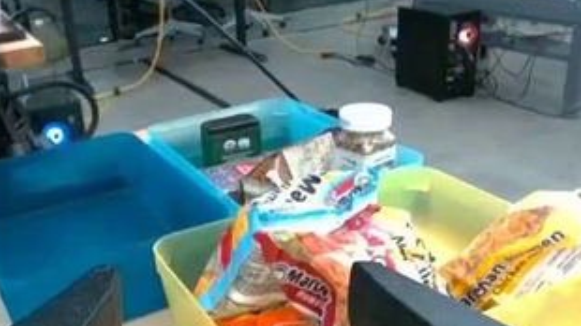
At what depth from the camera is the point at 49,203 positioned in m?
0.64

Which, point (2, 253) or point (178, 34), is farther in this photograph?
point (178, 34)

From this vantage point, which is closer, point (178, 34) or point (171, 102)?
point (171, 102)

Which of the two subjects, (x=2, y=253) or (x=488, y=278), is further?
(x=2, y=253)

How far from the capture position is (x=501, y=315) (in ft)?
1.20

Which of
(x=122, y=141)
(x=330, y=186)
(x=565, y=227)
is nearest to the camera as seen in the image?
(x=565, y=227)

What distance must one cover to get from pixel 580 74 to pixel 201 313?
3.30 m

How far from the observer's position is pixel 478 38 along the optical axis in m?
3.58

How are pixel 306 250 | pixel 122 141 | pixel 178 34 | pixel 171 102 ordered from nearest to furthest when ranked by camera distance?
1. pixel 306 250
2. pixel 122 141
3. pixel 171 102
4. pixel 178 34

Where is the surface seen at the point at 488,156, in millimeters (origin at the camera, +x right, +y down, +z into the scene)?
(846, -25, 2846)

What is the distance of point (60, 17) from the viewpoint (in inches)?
174.27

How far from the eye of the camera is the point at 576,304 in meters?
0.40

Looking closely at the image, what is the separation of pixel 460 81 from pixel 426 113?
352mm

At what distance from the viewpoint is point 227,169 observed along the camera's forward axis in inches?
23.72

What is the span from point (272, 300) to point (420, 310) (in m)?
0.30

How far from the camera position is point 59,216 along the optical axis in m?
0.63

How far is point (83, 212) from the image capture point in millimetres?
631

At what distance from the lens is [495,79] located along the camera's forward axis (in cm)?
376.9

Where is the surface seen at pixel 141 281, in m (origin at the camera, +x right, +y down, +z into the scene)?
(-0.112, 0.089, 0.445)

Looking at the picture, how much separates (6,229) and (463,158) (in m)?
2.46

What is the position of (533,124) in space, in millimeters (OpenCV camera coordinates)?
(1155, -181, 3199)

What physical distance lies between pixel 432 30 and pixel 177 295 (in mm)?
3361

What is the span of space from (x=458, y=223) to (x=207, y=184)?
209mm
